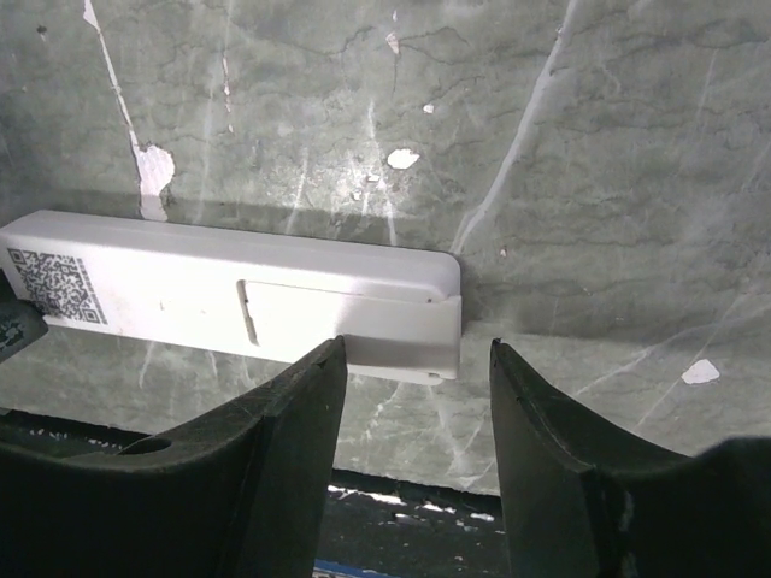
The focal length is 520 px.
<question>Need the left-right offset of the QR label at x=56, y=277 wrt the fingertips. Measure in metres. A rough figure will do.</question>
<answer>0.11 metres to the left</answer>
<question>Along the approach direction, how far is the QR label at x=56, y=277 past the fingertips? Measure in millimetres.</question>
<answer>~25 millimetres</answer>
